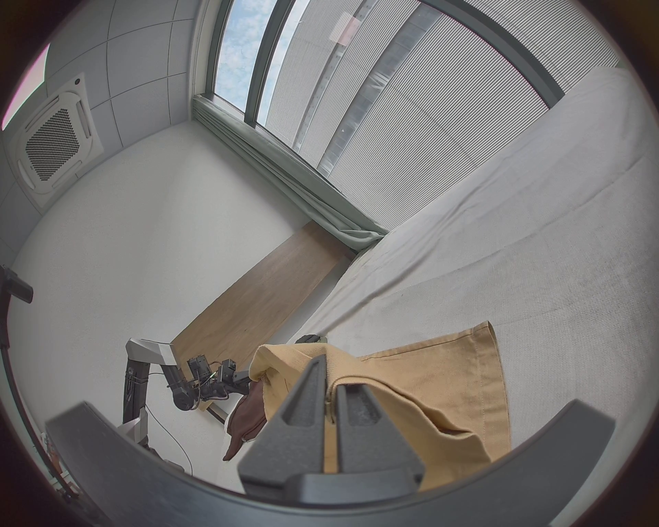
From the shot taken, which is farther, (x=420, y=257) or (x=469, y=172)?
(x=469, y=172)

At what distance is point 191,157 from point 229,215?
780 millimetres

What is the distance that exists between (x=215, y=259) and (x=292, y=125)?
1.145m

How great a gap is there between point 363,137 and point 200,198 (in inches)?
48.26

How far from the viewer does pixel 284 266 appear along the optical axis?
3.895 ft

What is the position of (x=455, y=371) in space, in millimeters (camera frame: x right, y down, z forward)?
(141, 118, 151)

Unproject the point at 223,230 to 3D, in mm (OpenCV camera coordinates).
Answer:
(-733, -241, 1129)

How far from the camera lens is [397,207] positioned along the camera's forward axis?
3.466 feet

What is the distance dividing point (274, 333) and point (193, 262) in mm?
686

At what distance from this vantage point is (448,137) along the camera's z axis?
65.6cm

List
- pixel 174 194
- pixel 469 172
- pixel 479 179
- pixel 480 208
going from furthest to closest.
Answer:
pixel 174 194 > pixel 469 172 > pixel 479 179 > pixel 480 208

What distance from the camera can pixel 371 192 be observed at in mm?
1098

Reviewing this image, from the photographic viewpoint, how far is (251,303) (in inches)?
39.71

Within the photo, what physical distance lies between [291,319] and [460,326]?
0.998 meters

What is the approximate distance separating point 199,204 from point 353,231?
3.812ft

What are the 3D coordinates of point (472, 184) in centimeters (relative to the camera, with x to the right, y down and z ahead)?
(54.5, -30.1, 51.8)

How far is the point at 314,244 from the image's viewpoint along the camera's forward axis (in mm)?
1332

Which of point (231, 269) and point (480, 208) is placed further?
point (231, 269)

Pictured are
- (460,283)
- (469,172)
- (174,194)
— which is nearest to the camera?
(460,283)

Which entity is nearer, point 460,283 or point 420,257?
point 460,283

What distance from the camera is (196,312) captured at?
885mm

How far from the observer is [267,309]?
3.365 feet

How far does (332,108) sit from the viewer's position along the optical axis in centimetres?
87.9
